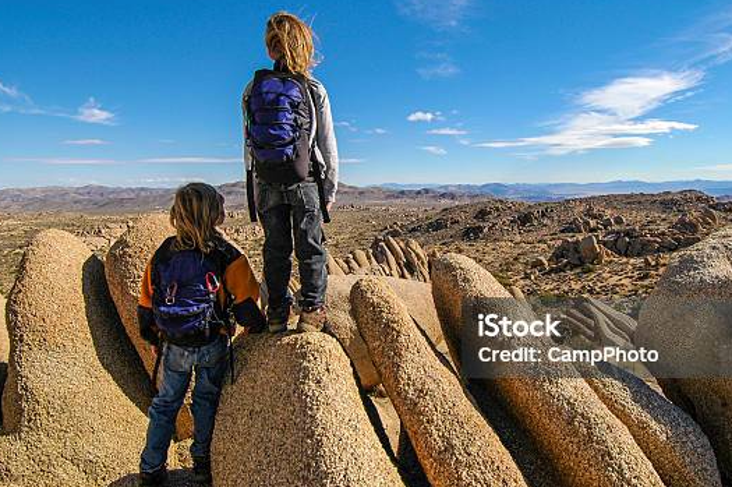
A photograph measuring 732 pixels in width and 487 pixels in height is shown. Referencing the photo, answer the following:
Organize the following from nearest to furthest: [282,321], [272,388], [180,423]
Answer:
[272,388], [282,321], [180,423]

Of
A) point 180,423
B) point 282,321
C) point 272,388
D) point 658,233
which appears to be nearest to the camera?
point 272,388

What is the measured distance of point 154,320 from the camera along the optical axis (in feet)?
11.9

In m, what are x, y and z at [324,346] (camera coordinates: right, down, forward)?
(-0.28, 0.69, 3.53)

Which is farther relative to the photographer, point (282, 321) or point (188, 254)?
point (282, 321)

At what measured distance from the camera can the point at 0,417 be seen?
502 centimetres

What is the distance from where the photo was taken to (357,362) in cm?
549

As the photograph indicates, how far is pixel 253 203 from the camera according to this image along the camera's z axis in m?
4.04

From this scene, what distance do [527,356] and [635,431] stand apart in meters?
0.91

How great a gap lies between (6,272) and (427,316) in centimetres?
3079

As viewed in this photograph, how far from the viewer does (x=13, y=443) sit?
463cm

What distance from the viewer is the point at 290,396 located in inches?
129

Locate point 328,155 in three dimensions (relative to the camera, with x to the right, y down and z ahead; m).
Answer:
(-0.29, -0.67, 4.08)

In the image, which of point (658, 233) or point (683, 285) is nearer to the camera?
point (683, 285)

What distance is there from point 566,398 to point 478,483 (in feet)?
3.13

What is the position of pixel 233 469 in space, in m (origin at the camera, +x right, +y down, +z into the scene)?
(-0.83, 1.42, 3.35)

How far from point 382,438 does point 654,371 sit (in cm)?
274

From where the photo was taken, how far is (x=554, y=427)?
11.8 feet

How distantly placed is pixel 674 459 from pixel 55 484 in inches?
192

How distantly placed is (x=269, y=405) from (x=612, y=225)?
4251cm

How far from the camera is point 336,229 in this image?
217ft

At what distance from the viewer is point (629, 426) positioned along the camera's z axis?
12.4 ft

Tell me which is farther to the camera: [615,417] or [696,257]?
[696,257]
